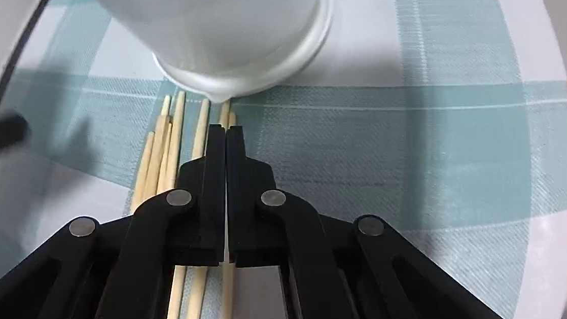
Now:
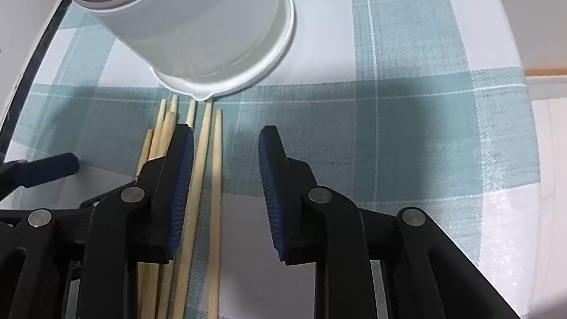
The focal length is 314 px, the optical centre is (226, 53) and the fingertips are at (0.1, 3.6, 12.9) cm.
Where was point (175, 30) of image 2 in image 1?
[194, 13]
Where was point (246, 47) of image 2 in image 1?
[279, 39]
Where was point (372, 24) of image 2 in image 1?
[419, 21]
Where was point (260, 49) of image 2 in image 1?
[293, 42]
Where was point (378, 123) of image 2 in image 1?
[429, 138]
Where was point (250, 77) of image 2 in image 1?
[278, 76]
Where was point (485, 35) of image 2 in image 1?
[535, 43]
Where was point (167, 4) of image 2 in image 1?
out of view
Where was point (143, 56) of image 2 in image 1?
[146, 42]
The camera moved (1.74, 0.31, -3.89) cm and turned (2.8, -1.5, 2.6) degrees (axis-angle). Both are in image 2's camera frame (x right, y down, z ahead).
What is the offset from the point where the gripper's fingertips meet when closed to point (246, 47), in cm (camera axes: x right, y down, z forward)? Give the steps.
In image 1: (279, 39)
Lens distortion: small
Corrected for the turn = (279, 39) rotated by (-2.8, 1.5, -2.6) degrees = (287, 52)
Shift in x = 287 - 246 = 41 px
Pixels from centre = 287 - 226 = 61 px
Depth = (focal length * move right - pixels from centre * move ahead) / shift = (314 * 1.74 - 61 * (-3.89)) / 41 = (546.36 - (-237.29)) / 41 = 783.65 / 41 = 19.1 cm
Right of the camera = (x - centre x) * depth / focal length = (246 - 226) * 19.1 / 314 = 1.2 cm
Down from the camera = (y - centre y) * depth / focal length = (47 - 53) * 19.1 / 314 = -0.4 cm
Offset = (right, down, depth) - fingertips = (1.2, -0.4, 19.1) - (0.1, 3.6, 12.9) = (1.1, -4.0, 6.2) cm
If I closed now, would that point be between the fingertips? no
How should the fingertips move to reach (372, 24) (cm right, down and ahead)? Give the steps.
In image 1: (419, 21)
Lens distortion: too large to triangulate
Estimated depth ≈ 19.4 cm
Right of the camera ≈ 9.8 cm
Down from the camera ≈ -1.9 cm
Offset = (right, down, depth) - fingertips = (9.8, -1.9, 19.4) - (0.1, 3.6, 12.9) = (9.7, -5.5, 6.5) cm
If I closed now, would that point be between the fingertips? no
